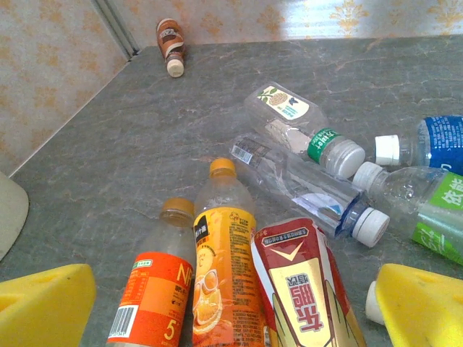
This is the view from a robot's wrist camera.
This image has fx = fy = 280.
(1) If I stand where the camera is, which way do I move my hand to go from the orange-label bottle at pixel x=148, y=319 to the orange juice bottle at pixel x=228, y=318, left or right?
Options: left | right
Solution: right
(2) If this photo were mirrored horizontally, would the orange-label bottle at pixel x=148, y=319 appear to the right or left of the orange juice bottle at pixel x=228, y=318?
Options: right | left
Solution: right
